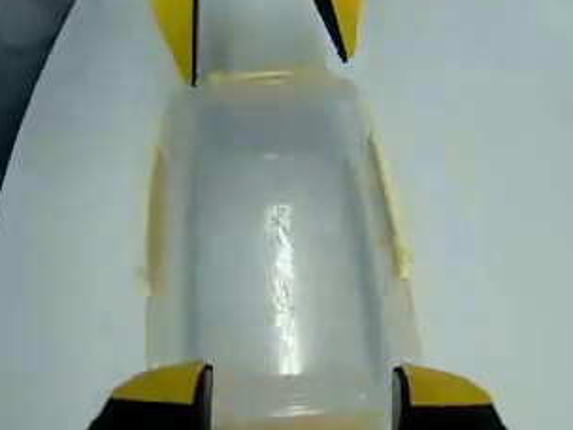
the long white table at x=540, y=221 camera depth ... 10 inches
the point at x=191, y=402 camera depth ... 3 inches
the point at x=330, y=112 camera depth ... 11 inches
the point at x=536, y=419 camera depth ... 7 inches
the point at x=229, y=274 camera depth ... 9 inches
